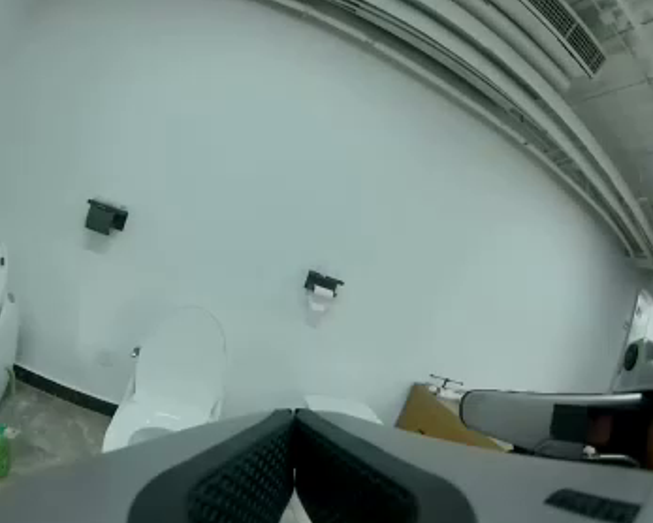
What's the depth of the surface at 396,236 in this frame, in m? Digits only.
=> 1.621
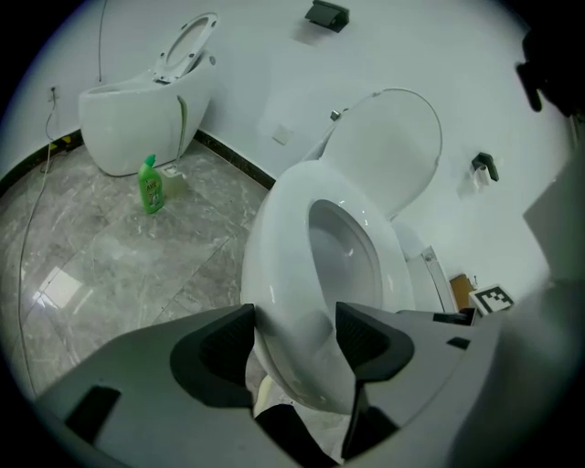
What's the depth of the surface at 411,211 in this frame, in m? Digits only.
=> 0.684
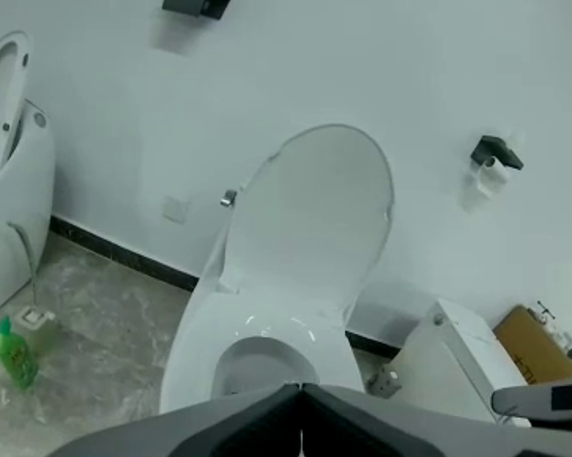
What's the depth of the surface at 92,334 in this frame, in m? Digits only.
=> 0.607
